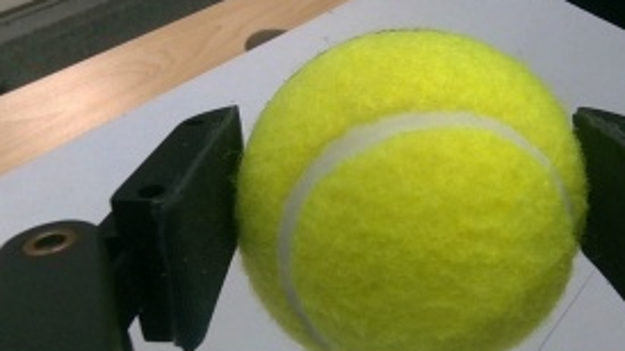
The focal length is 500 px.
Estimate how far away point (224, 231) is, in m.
0.098
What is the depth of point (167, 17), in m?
1.634
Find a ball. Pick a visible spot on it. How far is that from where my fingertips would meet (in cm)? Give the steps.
Where the fingertips would meet: pixel (395, 163), depth: about 10.8 cm
Ball: pixel (409, 201), depth: about 7.9 cm
Ahead = object depth - fingertip depth = 7.9 - 10.8 = -2.9 cm
Right of the fingertips: about 0.1 cm
Down from the fingertips: about 0.7 cm
Total distance = sqrt(ahead^2 + right^2 + down^2) = sqrt((-2.9)^2 + 0.1^2 + 0.7^2) = 3.0 cm
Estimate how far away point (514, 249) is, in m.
0.083
